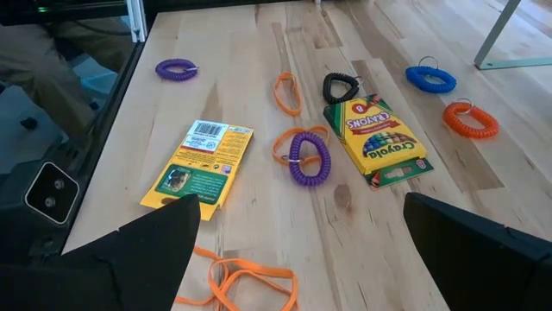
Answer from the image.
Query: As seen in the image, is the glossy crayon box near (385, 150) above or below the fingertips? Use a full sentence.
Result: In the image, the glossy crayon box near (385, 150) is above the fingertips.
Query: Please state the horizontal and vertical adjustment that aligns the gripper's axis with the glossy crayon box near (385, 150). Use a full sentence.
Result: The alignment correction needed for the glossy crayon box near (385, 150) in the end effector's frame is 3.7 in to the right and 1.6 in down.
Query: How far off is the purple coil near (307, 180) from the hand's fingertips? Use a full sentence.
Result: The gap between the jaw tips and the purple coil near (307, 180) is about 6.2 in.
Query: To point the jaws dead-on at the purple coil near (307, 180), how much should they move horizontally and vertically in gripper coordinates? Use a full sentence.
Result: The sideways and vertical offset from the gripper's axis to the purple coil near (307, 180) is 0.5 in to the right and 2.4 in down.
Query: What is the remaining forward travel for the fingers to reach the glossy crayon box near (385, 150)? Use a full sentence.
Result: The approach-axis offset between the TCP and the glossy crayon box near (385, 150) is 6.6 in.
